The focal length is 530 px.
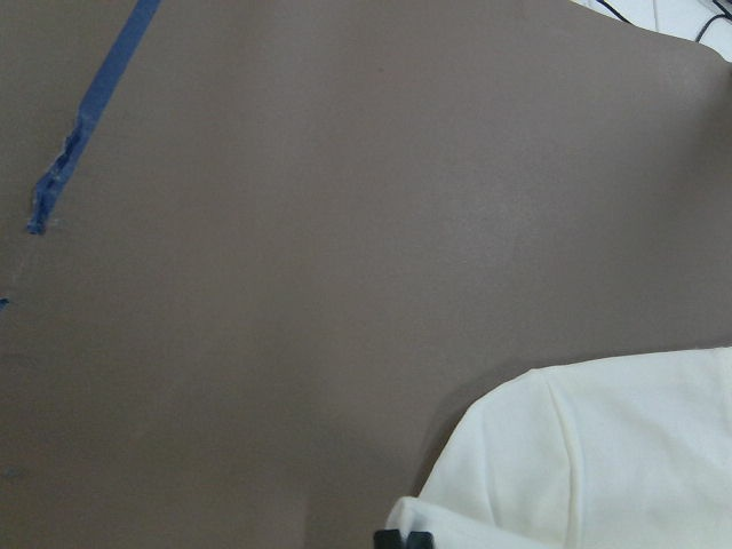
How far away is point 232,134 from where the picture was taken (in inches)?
9.71

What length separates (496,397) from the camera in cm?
22.8

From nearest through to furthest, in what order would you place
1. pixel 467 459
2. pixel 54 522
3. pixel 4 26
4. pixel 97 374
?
pixel 54 522 → pixel 97 374 → pixel 467 459 → pixel 4 26

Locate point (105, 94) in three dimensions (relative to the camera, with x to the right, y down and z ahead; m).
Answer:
(-0.117, -0.082, 0.237)

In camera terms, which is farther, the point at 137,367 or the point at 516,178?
the point at 516,178

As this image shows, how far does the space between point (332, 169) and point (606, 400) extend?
166 millimetres

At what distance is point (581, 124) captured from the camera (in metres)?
0.311

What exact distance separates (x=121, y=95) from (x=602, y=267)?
246 millimetres

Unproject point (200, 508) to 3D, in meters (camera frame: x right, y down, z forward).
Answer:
(-0.058, 0.080, 0.185)

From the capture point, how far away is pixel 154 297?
0.684 feet

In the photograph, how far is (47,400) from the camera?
0.607ft

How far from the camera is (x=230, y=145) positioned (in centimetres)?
24.4

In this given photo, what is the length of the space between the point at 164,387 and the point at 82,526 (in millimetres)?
51

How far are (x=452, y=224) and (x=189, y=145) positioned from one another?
0.127 meters

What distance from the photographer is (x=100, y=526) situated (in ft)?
0.574

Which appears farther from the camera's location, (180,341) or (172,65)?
(172,65)

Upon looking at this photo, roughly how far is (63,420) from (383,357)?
0.395ft

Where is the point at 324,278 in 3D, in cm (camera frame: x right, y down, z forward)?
(-1.8, 0.0, 23.1)

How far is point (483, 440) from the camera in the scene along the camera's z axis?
219 mm

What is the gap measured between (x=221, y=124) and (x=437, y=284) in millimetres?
125

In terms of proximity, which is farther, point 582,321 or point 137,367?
point 582,321

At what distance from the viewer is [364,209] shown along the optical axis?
250 mm

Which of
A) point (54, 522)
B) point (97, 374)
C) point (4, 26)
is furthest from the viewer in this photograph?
point (4, 26)
